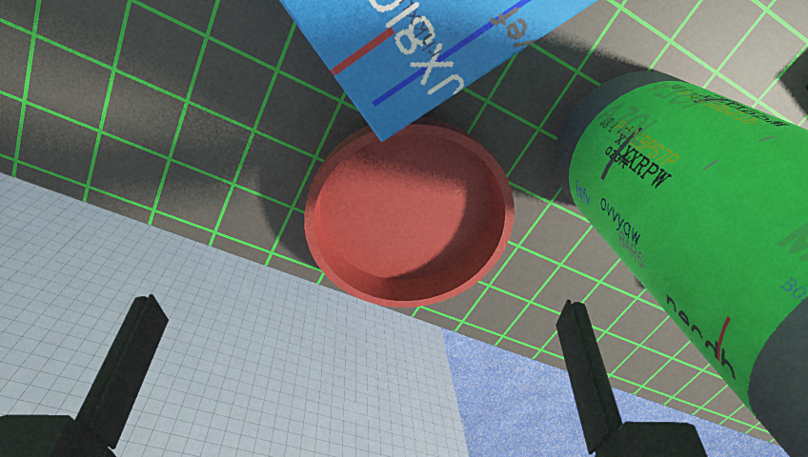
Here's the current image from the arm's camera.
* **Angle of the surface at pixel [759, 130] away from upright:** 0 deg
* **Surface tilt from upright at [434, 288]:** 3 deg
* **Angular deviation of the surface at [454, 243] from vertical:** 90 deg
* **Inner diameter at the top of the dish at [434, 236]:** 0.068 m
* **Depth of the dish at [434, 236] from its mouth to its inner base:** 0.012 m
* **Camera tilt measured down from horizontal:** 59 deg
